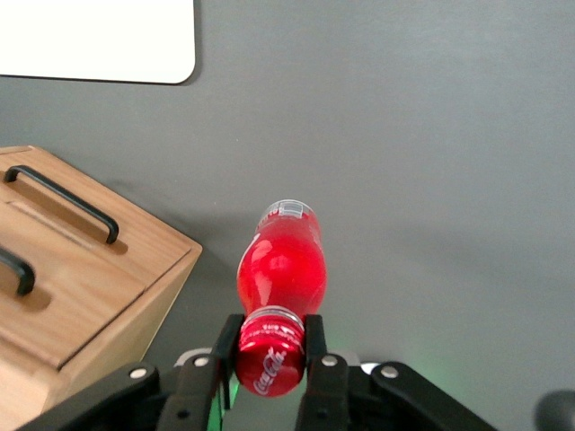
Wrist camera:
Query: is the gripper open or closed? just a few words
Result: closed on a bottle's cap
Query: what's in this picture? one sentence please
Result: a black gripper is holding a red coca-cola bottle by its cap end over a grey surface, with a wooden box with black handles on the left and part of a flat white object at the top left.
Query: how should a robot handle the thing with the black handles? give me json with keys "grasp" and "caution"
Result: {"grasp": "hook or pinch one of the black handles", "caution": "pull gently and steadily so the wooden box doesn't slide or tip"}
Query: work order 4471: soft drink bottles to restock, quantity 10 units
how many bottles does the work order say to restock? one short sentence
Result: it says to restock 10 units.
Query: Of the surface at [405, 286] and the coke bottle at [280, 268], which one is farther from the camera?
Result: the surface at [405, 286]
